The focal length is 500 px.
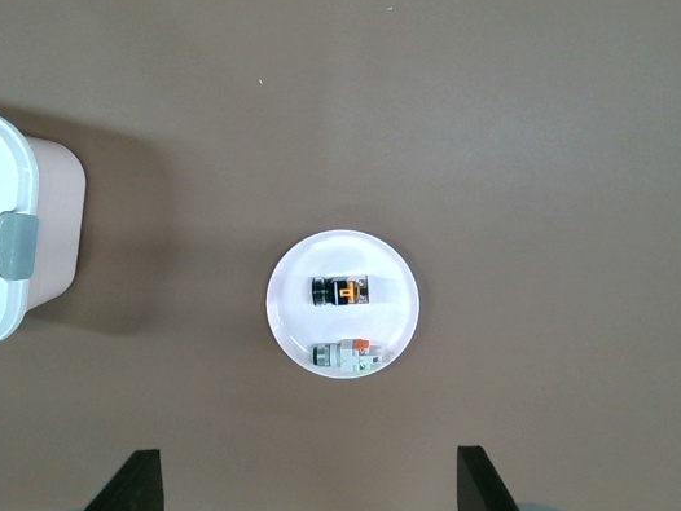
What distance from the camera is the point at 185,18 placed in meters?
0.588

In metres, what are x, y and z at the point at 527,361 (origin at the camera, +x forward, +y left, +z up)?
(0.612, -0.231, -0.131)

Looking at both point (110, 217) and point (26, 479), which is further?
point (26, 479)

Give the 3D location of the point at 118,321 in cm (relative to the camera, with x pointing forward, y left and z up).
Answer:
(64.6, 28.8, -8.6)

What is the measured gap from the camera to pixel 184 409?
2.151 ft

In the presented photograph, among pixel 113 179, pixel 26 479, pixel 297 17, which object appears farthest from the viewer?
pixel 26 479

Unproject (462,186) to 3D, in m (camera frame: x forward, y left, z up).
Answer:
(0.590, -0.143, 0.080)

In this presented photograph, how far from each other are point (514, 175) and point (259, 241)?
313 mm

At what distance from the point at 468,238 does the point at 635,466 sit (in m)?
0.364

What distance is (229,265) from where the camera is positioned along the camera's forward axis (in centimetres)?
62.5

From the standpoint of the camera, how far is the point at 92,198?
2.054 ft

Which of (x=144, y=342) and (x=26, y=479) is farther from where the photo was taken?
(x=26, y=479)

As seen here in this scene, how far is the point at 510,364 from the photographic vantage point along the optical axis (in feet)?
2.014

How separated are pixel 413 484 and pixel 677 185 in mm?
485

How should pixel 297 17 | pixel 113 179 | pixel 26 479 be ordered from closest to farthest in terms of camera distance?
pixel 297 17 → pixel 113 179 → pixel 26 479

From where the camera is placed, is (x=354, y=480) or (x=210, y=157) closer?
(x=210, y=157)

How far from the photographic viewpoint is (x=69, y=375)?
0.662 meters

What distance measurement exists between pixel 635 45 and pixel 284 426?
2.007ft

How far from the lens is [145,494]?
13.6 cm

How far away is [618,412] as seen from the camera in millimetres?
612

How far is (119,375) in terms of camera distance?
65.6cm

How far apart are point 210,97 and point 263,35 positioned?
94 millimetres

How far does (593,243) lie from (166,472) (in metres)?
0.625
